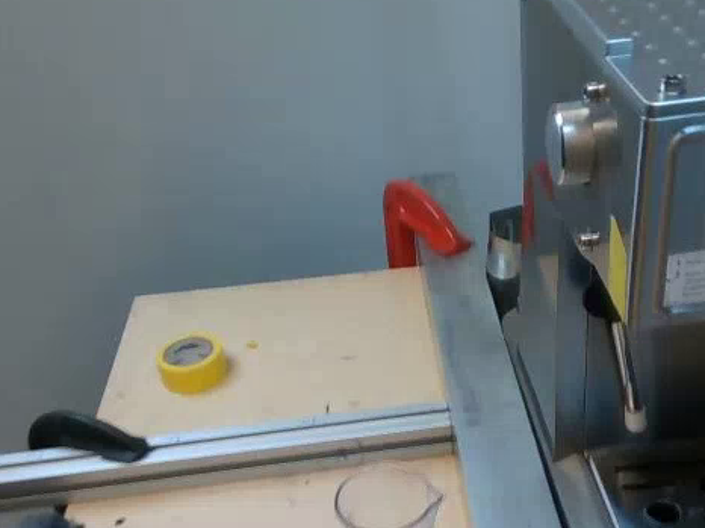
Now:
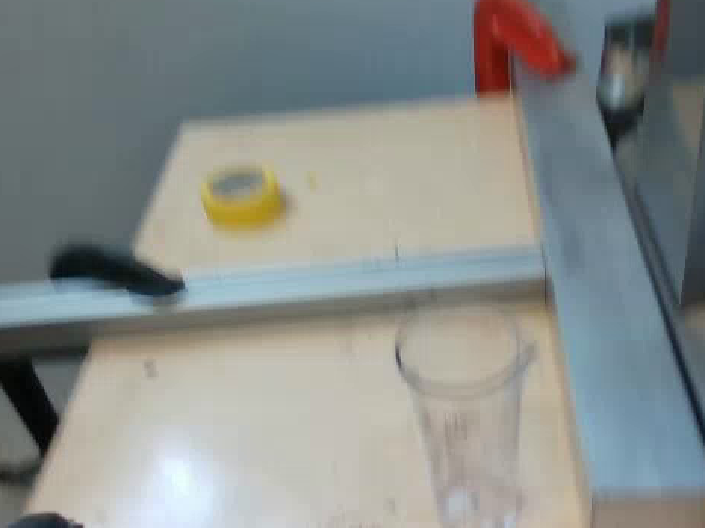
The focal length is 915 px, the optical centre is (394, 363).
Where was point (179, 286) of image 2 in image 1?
[142, 449]
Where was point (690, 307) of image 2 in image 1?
[564, 456]
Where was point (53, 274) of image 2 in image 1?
[32, 445]
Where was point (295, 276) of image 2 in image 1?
[243, 435]
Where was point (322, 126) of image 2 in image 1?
[259, 297]
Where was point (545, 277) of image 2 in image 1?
[451, 430]
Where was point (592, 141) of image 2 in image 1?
[485, 314]
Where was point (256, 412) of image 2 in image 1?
out of view
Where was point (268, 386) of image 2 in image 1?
out of view
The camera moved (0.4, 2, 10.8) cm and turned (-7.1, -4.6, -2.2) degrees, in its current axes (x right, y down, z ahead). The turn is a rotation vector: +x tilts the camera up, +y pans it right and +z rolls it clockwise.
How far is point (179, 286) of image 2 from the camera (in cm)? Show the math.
Match in image 1: (142, 449)
Lens distortion: small
Without the rotation = (142, 449) rotated by (7.1, 4.6, 2.2) degrees = (219, 327)
Shift in y = 327 - 286 = 41 px
Pixels from centre = 327 - 363 = -36 px
Depth = (focal length × move down - pixels from centre × move ahead) / shift = (915 × 2 - (-36) × 10.8) / 41 = (1830 - (-388.8)) / 41 = 2218.8 / 41 = 54.1 cm
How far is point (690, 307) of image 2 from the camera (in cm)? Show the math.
Match in image 1: (564, 456)
Lens distortion: small
Without the rotation = (564, 456) rotated by (7.1, 4.6, 2.2) degrees = (639, 351)
Shift in x = 639 - 690 = -51 px
Pixels from centre = 639 - 394 = 245 px
Depth = (focal length × move right - pixels from centre × move ahead) / shift = (915 × 0.4 - 245 × 10.8) / (-51) = (366 - 2646) / (-51) = -2280 / (-51) = 44.7 cm
